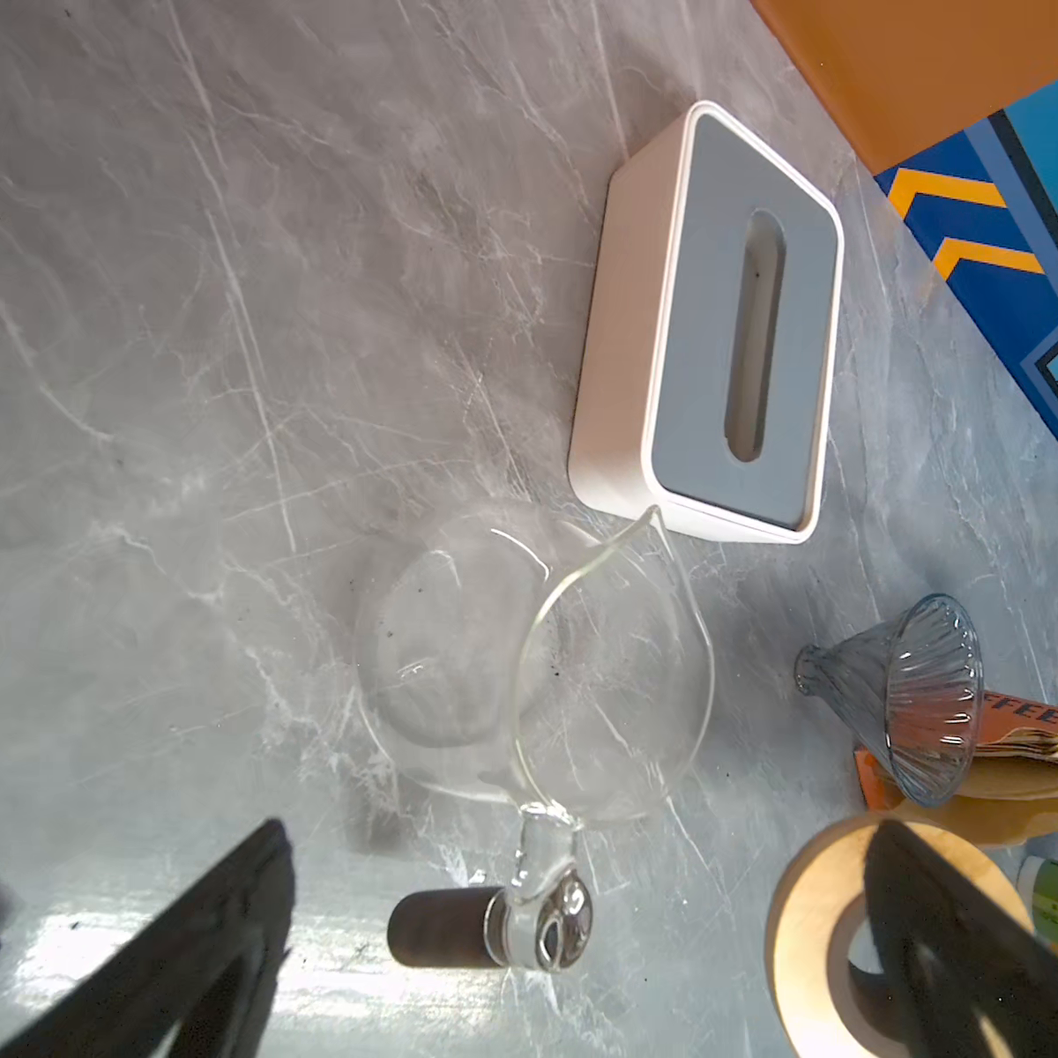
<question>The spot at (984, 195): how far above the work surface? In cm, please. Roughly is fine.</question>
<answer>~4 cm</answer>
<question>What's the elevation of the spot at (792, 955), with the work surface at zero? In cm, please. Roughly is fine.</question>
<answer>~11 cm</answer>
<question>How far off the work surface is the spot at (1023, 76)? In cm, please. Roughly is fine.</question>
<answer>~9 cm</answer>
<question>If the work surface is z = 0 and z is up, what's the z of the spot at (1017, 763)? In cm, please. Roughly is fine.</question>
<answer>~8 cm</answer>
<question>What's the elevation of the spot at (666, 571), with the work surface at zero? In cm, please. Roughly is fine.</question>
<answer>~0 cm</answer>
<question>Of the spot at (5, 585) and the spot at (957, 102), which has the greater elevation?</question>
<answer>The spot at (957, 102)</answer>
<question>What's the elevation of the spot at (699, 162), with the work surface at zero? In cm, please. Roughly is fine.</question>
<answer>~6 cm</answer>
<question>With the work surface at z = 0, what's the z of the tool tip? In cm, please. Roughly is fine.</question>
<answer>~17 cm</answer>
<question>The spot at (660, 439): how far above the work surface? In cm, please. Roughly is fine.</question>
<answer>~6 cm</answer>
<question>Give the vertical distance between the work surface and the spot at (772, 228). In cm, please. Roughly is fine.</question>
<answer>~6 cm</answer>
